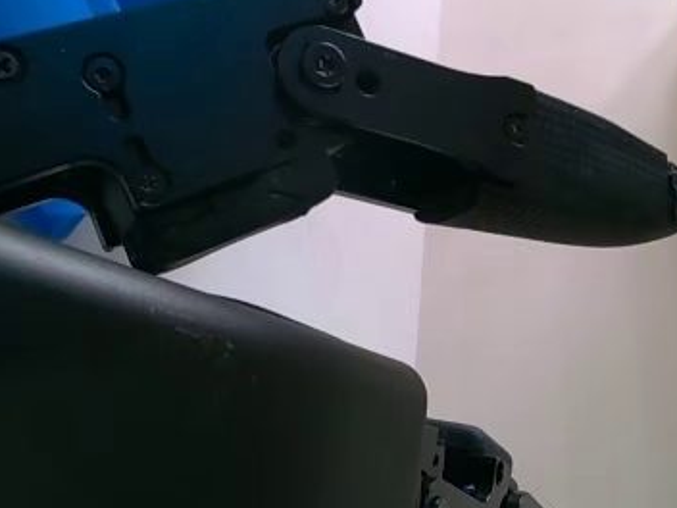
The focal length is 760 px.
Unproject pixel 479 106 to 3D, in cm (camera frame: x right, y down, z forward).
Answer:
(1.7, -1.8, 9.0)

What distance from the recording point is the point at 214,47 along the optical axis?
0.266ft

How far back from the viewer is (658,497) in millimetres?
398

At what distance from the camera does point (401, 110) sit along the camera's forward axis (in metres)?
0.086

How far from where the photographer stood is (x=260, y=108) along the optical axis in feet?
0.271

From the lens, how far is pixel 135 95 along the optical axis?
78 millimetres

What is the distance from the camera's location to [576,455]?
424mm

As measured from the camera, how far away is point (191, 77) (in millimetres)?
80

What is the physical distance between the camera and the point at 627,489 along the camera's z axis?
15.97 inches

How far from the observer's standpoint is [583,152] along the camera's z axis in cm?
9.5

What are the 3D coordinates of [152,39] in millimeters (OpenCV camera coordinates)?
(-20, -23, 79)
